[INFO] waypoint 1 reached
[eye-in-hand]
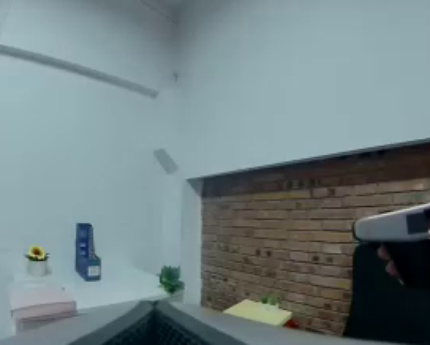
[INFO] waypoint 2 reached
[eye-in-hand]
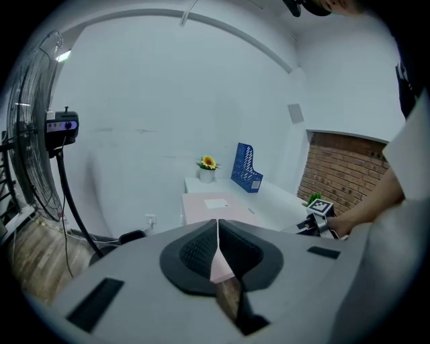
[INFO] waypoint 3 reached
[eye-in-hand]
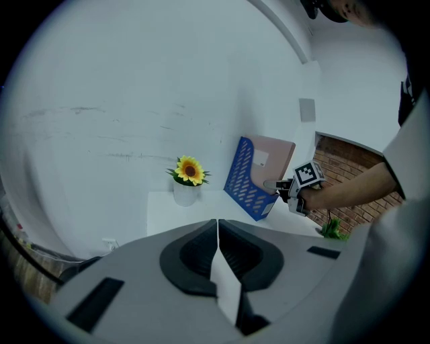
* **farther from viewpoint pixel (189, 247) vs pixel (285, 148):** pixel (285, 148)
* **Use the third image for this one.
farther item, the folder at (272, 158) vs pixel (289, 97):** pixel (289, 97)
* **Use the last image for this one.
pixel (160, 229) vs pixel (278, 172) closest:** pixel (160, 229)
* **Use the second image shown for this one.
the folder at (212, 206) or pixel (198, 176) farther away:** pixel (198, 176)
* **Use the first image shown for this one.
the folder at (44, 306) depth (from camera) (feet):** 2.0
